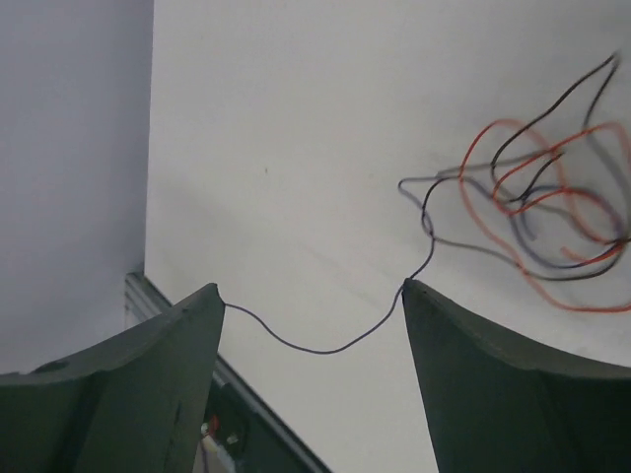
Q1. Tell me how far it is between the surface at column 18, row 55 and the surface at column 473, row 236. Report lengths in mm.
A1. 609 millimeters

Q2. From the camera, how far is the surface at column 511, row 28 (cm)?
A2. 22.9 centimeters

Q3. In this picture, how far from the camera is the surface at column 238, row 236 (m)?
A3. 0.457 meters

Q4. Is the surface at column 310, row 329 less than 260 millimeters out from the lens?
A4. No

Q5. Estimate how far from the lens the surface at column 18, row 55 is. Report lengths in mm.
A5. 505 millimeters

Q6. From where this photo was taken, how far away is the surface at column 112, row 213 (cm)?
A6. 67.6 centimeters

